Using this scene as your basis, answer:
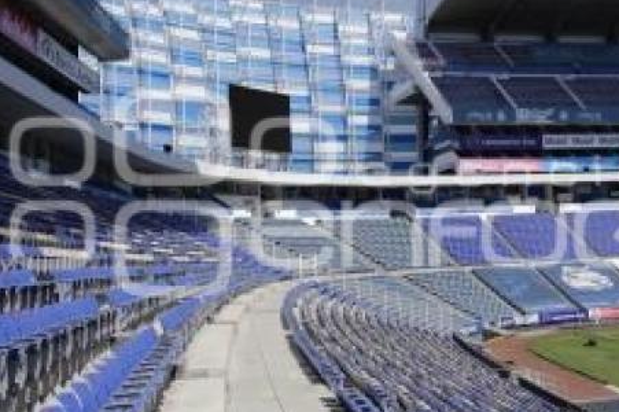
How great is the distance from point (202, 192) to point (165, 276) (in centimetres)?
2860

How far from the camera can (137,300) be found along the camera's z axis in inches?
731

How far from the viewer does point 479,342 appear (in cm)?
3869

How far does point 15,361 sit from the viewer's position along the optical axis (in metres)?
8.77

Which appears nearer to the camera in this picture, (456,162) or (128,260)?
(128,260)

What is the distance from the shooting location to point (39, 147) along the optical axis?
37313 mm

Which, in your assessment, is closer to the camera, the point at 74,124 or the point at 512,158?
the point at 74,124

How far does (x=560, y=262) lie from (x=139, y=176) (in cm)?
2560

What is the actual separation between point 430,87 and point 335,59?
39.6ft

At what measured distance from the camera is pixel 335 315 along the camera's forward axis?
26.1m

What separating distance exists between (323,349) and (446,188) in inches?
1761

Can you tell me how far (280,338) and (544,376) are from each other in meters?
11.5

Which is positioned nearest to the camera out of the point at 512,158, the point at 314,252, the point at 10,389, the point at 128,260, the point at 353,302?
the point at 10,389

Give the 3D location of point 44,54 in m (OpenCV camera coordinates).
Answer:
(-9.73, -5.62, 33.06)

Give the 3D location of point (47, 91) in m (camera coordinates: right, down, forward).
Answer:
(-8.82, -3.89, 30.29)

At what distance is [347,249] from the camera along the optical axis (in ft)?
167

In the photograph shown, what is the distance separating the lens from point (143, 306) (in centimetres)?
1981

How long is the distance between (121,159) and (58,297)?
90.2 ft

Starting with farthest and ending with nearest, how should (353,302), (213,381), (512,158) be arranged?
(512,158)
(353,302)
(213,381)

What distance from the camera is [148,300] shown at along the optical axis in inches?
809

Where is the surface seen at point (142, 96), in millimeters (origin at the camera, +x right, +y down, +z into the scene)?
(-10965, -7217, 58413)

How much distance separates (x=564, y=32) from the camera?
65606 millimetres
